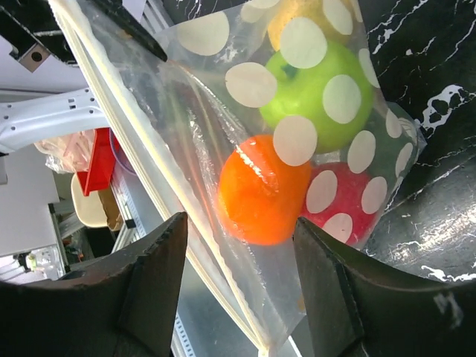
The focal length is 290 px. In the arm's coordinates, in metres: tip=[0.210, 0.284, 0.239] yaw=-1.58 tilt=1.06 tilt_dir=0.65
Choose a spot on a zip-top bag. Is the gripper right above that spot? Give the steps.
Zip-top bag: pixel (186, 111)
Going straight down, the gripper lands at: (275, 211)
Gap right in the image ≈ -0.025 m
Gap up in the image ≈ 0.055 m
Image right, in the arm's axes = (cos(yaw), sin(yaw)) = (cos(-1.58), sin(-1.58)) = (-0.009, -1.000)
Image up, in the arm's axes = (-sin(yaw), cos(yaw)) = (1.000, -0.009)
Move = gap right × image right + gap up × image up = -0.025 × (-0.009, -1.000) + 0.055 × (1.000, -0.009) = (0.055, 0.025) m
Goal = tip + move = (0.210, 0.284) + (0.055, 0.025) = (0.265, 0.309) m
Distance to move = √(0.055² + 0.025²) = 0.060 m
Lined up (within 0.02 m)? 0.060 ≥ 0.02, so no
